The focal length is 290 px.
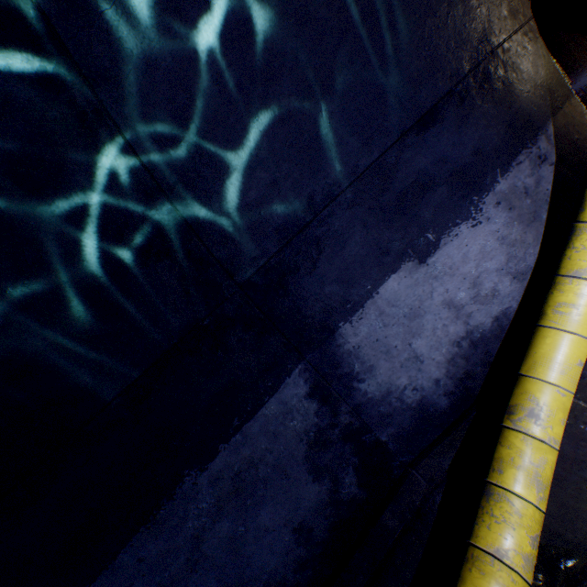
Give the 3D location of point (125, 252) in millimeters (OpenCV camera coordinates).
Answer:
(-1270, -308, 2215)

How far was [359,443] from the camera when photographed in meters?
2.95

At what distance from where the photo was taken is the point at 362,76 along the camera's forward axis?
8.02 feet

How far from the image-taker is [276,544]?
263cm

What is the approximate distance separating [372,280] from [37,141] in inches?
105

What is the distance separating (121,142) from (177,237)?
2.40 feet

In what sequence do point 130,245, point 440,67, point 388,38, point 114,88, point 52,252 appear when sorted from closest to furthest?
1. point 114,88
2. point 52,252
3. point 130,245
4. point 388,38
5. point 440,67

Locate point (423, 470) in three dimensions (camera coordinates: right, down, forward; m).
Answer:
(1.30, 1.78, 2.95)

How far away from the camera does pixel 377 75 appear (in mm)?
2477

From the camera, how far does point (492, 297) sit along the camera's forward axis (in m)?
2.97

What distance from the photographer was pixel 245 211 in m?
2.56

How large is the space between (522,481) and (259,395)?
2178mm

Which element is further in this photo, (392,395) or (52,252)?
(392,395)

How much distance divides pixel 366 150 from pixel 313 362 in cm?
207

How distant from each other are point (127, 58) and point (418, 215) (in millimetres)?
2549

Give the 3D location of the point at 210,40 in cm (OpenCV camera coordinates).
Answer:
(-53, -162, 188)

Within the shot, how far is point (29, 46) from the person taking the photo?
1432 mm

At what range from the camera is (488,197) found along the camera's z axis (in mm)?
2836

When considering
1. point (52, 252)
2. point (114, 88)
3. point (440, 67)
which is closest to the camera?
point (114, 88)

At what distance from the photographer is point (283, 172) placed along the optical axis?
256 cm

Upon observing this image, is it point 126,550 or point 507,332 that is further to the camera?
point 507,332

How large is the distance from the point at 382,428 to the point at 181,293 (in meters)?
2.38

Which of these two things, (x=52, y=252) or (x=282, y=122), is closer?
(x=52, y=252)
